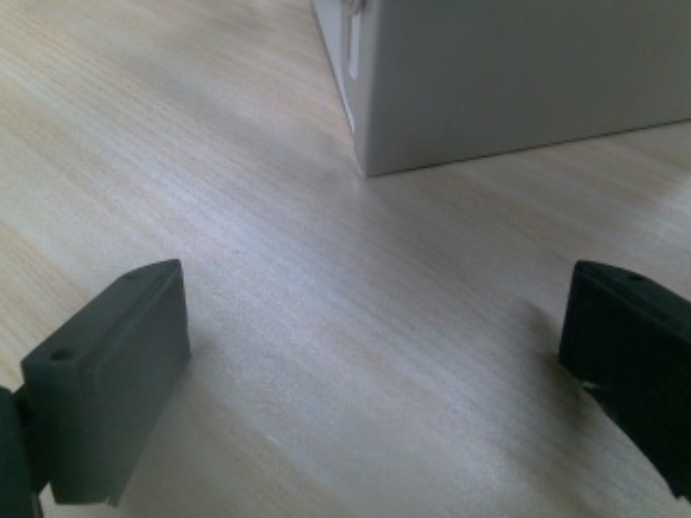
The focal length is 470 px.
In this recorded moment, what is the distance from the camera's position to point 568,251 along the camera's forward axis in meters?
0.117

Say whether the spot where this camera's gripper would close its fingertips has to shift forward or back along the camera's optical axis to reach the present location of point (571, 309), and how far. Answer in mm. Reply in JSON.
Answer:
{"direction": "back", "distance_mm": 25}

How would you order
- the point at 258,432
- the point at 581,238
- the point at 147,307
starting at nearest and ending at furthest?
the point at 147,307 → the point at 258,432 → the point at 581,238

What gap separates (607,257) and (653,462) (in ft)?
0.189

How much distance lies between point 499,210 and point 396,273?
3.3 centimetres

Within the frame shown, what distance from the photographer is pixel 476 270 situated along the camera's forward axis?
0.114 metres

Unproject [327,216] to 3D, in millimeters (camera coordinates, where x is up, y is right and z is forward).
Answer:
(11, -5, 120)

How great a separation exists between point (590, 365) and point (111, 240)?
10.9cm

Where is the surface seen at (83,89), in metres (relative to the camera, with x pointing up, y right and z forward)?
(0.052, -0.080, 0.141)

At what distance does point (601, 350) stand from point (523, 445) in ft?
0.091

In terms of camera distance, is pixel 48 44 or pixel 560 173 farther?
pixel 48 44

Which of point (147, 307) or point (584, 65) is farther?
point (584, 65)

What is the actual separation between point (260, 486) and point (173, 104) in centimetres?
10.8

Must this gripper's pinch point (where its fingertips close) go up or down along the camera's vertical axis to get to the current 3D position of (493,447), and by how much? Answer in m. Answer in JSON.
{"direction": "down", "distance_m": 0.032}

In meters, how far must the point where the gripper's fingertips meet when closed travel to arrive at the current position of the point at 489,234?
0.033

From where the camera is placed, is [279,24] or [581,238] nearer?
[581,238]

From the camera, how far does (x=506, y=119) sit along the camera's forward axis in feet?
0.394

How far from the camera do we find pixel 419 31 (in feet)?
0.308

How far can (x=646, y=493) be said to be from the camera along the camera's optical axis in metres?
0.091

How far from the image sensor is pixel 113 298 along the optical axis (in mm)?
72

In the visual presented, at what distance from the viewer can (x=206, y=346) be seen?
103 mm

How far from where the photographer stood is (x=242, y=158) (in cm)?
12.8

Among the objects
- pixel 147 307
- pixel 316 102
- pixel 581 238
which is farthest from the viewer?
pixel 316 102

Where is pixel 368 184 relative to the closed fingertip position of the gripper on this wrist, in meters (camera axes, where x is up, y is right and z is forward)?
(0.026, 0.000, 0.012)

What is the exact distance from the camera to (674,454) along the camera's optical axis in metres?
0.067

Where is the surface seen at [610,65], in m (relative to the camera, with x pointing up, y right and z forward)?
(0.046, 0.063, 0.114)

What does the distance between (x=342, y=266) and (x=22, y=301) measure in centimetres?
7.6
